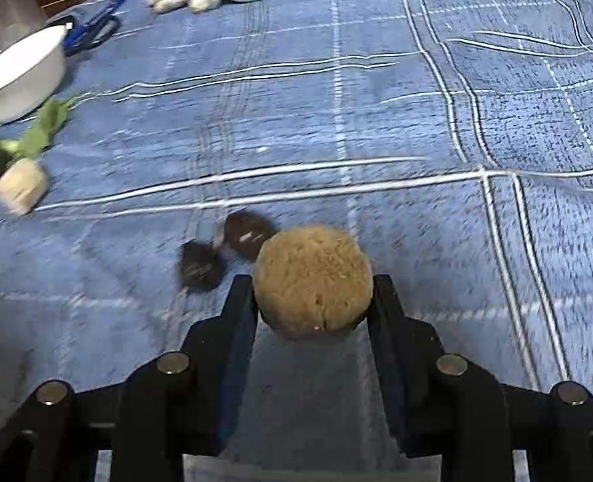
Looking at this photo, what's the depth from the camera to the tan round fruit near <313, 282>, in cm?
That's 10.3 centimetres.
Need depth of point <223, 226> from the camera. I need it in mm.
216 millimetres or so.
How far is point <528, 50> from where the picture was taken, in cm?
The camera is 25.3 centimetres from point <528, 50>.
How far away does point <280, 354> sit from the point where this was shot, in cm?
17.2 centimetres.
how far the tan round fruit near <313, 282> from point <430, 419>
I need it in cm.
~4.6 centimetres
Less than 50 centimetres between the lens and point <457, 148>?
Yes.
